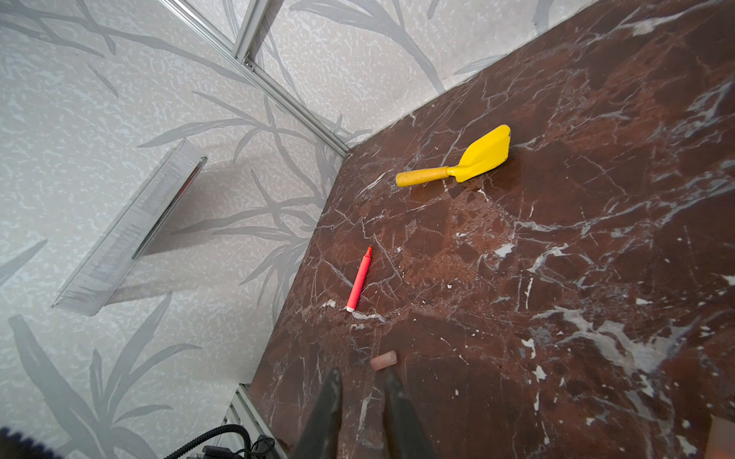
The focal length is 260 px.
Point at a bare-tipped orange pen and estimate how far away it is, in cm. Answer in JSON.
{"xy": [366, 259], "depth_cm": 48.7}
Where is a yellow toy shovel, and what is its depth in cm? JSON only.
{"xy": [486, 153], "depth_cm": 37.5}
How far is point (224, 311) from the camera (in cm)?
66.7
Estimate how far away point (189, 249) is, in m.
0.632
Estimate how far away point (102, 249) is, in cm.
46.2
